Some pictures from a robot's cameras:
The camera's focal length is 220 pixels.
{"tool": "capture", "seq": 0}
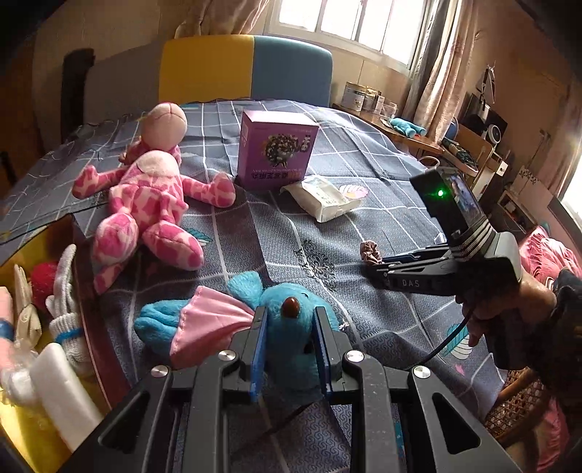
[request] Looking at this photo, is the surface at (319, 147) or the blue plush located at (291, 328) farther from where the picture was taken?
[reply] surface at (319, 147)
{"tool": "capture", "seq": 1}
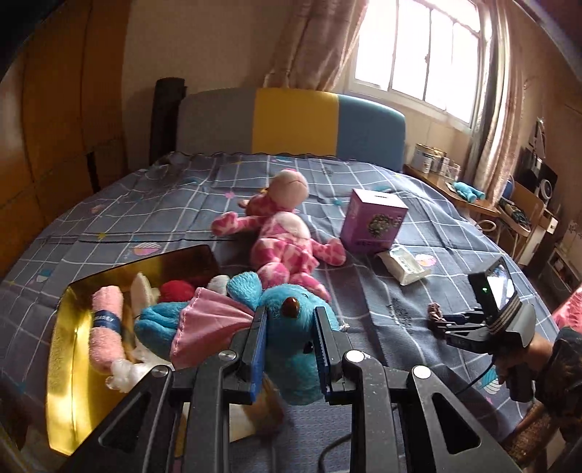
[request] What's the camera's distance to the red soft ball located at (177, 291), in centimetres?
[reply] 26.8
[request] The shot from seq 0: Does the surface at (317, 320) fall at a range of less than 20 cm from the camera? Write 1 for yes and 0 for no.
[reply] 1
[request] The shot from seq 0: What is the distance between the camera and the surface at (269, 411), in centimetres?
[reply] 14.3
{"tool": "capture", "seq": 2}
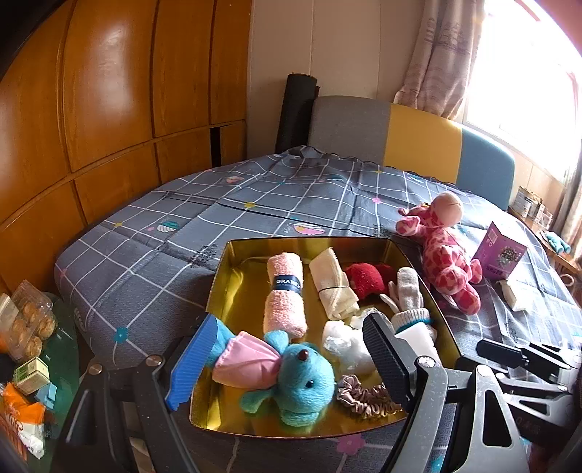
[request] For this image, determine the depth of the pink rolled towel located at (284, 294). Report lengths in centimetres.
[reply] 26.3
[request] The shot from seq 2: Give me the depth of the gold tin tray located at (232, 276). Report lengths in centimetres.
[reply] 34.6
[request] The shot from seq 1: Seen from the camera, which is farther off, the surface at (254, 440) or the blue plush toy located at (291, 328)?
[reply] surface at (254, 440)
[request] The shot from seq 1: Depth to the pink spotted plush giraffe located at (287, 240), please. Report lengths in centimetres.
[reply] 30.9
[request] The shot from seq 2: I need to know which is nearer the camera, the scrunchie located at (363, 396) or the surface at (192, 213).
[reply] scrunchie located at (363, 396)
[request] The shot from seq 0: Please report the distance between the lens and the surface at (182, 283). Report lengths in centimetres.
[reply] 20.7
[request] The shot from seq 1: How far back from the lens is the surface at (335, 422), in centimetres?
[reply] 18.6
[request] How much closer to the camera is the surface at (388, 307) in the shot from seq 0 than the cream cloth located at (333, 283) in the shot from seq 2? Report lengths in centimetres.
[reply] 6.7
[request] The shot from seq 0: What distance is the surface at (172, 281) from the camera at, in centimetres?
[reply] 20.6
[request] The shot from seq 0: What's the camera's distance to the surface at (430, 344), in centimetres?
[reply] 20.4
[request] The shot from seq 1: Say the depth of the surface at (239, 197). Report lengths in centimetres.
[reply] 59.8
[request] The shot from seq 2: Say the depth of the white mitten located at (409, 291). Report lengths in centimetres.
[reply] 25.8
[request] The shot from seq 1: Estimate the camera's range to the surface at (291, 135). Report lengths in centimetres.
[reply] 89.1
